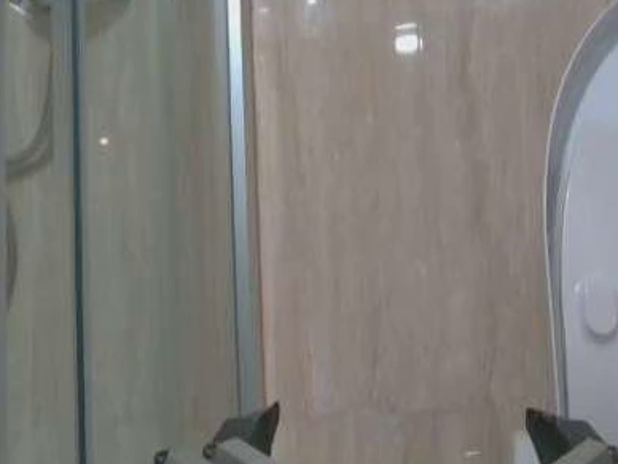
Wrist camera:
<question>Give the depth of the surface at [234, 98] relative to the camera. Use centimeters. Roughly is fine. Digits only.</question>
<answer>85</answer>
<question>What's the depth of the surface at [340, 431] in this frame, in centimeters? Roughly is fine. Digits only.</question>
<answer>79</answer>
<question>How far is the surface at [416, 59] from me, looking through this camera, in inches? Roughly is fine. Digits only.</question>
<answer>33</answer>
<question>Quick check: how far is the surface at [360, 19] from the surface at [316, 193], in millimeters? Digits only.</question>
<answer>232</answer>
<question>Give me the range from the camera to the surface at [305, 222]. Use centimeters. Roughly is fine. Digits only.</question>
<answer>85</answer>
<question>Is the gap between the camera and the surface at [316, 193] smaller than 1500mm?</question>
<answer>yes</answer>
